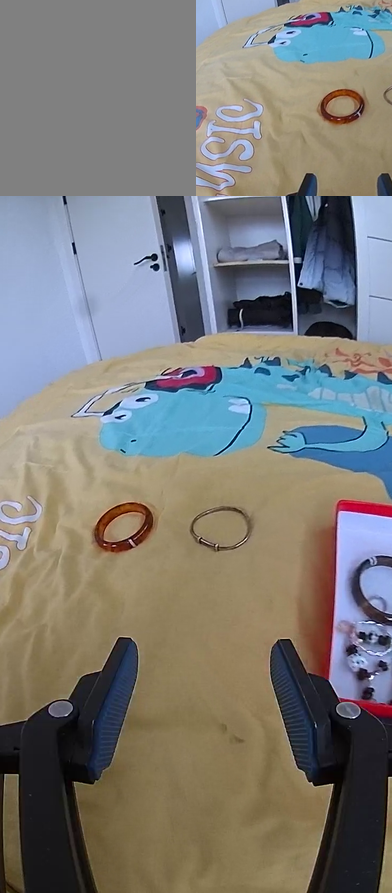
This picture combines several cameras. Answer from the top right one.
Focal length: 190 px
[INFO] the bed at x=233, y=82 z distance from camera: 45 centimeters
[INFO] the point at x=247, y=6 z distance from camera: 186 centimeters
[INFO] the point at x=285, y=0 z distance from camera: 175 centimeters
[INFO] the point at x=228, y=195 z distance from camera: 23 centimeters
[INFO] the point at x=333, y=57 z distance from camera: 45 centimeters
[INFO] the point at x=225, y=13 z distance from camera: 207 centimeters
